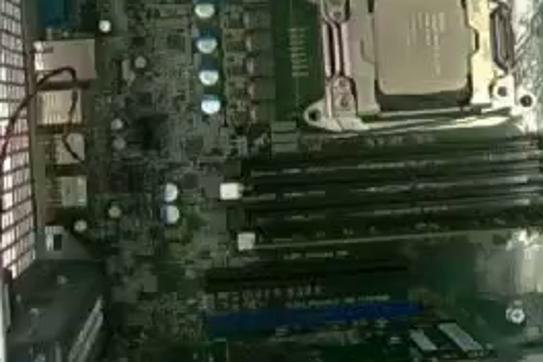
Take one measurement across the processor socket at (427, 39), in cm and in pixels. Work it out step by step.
Actual size: about 8.2 cm
Endpoints: (324, 49), (510, 32)
Size in pixels = sqrt((510 - 324)^2 + (49 - 32)^2) = 187 px
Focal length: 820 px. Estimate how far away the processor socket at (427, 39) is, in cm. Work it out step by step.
Depth = focal length * actual size / size in pixels = 820 * 8.2 / 187 = 36.0 cm
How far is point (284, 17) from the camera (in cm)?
36.0
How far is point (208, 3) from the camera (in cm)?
35.6
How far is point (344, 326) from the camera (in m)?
0.338
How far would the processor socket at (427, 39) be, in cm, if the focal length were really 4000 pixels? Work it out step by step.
Depth = focal length * actual size / size in pixels = 4000 * 8.2 / 187 = 175.4 cm
